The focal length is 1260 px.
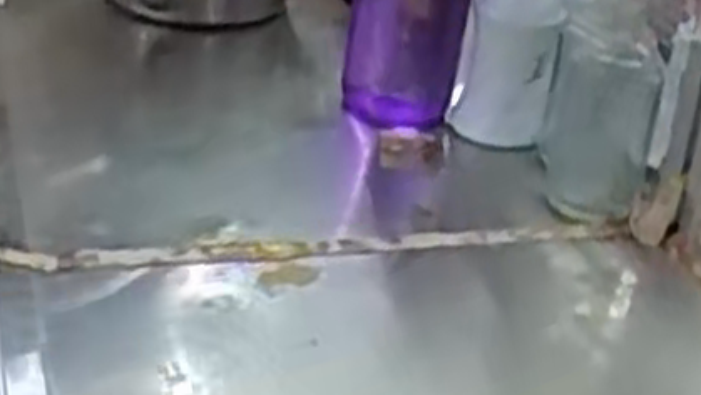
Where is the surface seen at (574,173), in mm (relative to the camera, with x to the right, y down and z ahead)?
(128, -14, 718)

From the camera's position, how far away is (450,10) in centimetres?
74.2

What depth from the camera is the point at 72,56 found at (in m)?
0.899

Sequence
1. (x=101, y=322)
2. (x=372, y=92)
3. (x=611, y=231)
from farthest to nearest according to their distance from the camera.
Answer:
(x=372, y=92) > (x=611, y=231) > (x=101, y=322)

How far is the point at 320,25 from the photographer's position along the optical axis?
2.859 feet

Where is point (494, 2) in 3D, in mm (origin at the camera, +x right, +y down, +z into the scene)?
(85, -115, 737)

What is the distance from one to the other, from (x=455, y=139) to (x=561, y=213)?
103 millimetres

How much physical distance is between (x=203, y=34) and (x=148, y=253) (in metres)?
0.290

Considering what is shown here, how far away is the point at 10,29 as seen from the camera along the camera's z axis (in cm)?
91.3

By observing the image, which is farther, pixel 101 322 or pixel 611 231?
pixel 611 231

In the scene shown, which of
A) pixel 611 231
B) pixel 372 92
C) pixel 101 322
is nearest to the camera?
pixel 101 322

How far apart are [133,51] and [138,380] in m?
0.325

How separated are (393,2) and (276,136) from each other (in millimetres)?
104

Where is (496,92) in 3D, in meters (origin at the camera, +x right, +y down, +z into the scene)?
(0.088, -0.063, 0.756)

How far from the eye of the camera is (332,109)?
2.564ft

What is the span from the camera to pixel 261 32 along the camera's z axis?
2.871 feet

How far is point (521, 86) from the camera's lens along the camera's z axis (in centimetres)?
74.4

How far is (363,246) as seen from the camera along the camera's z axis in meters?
0.642

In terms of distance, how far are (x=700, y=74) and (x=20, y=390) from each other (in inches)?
14.68

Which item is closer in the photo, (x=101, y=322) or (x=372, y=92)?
(x=101, y=322)

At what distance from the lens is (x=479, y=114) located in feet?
2.501

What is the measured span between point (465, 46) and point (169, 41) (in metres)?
0.224
